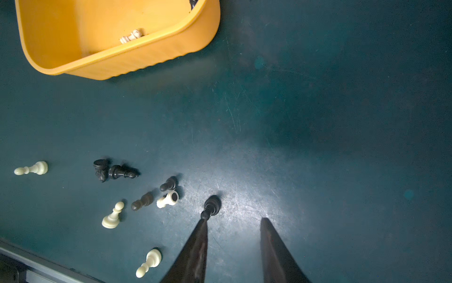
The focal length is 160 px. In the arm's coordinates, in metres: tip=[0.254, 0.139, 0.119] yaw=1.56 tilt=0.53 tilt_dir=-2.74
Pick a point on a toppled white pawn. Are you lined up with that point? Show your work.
Toppled white pawn: pixel (154, 255)
Where the gripper would land: (249, 182)
Gap right in the image ≈ -0.136 m
Gap up in the image ≈ -0.106 m
Image right, in the arm's axes = (cos(yaw), sin(yaw)) = (cos(1.56), sin(1.56)) = (0.011, 1.000)
Image up, in the arm's axes = (-sin(yaw), cos(yaw)) = (-1.000, 0.011)
Move = gap right × image right + gap up × image up = -0.136 × (0.011, 1.000) + (-0.106) × (-1.000, 0.011) = (0.105, -0.137) m
New position = tip + move = (0.254, 0.139) + (0.105, -0.137) = (0.359, 0.002) m
Distance to move = √(0.105² + (-0.137)²) = 0.173 m
Lined up (within 0.02 m)? 0.173 ≥ 0.02, so no
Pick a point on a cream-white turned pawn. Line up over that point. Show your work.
Cream-white turned pawn: pixel (110, 221)
Where the gripper would land: (249, 182)
Gap right in the image ≈ -0.204 m
Gap up in the image ≈ -0.064 m
Image right, in the arm's axes = (cos(yaw), sin(yaw)) = (cos(1.56), sin(1.56)) = (0.011, 1.000)
Image up, in the arm's axes = (-sin(yaw), cos(yaw)) = (-1.000, 0.011)
Move = gap right × image right + gap up × image up = -0.204 × (0.011, 1.000) + (-0.064) × (-1.000, 0.011) = (0.062, -0.205) m
New position = tip + move = (0.254, 0.139) + (0.062, -0.205) = (0.316, -0.066) m
Distance to move = √(0.062² + (-0.205)²) = 0.214 m
Already lined up (within 0.02 m)? 0.214 ≥ 0.02, so no
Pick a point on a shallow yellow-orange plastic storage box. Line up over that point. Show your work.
Shallow yellow-orange plastic storage box: pixel (71, 31)
Where the gripper would land: (249, 182)
Gap right in the image ≈ -0.257 m
Gap up in the image ≈ 0.195 m
Image right, in the arm's axes = (cos(yaw), sin(yaw)) = (cos(1.56), sin(1.56)) = (0.011, 1.000)
Image up, in the arm's axes = (-sin(yaw), cos(yaw)) = (-1.000, 0.011)
Move = gap right × image right + gap up × image up = -0.257 × (0.011, 1.000) + 0.195 × (-1.000, 0.011) = (-0.198, -0.255) m
New position = tip + move = (0.254, 0.139) + (-0.198, -0.255) = (0.056, -0.116) m
Distance to move = √((-0.198)² + (-0.255)²) = 0.323 m
Already lined up (within 0.02 m)? 0.323 ≥ 0.02, so no
